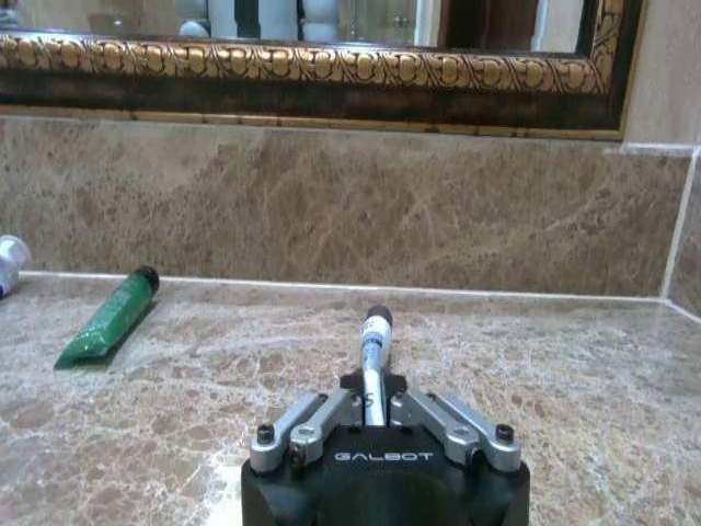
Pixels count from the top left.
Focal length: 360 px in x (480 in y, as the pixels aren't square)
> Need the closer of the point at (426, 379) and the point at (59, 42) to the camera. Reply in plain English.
I'd say the point at (426, 379).
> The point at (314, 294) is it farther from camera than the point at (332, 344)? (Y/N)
Y.
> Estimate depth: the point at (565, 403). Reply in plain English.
Looks like 23.4 centimeters.
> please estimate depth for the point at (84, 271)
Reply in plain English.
About 38.3 centimeters from the camera.
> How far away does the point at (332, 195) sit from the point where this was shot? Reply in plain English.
It's about 36.5 centimeters away.
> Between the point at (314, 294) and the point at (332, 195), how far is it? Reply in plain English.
Approximately 7.8 centimeters.
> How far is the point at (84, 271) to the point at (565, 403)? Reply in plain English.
46.1 centimeters or so.
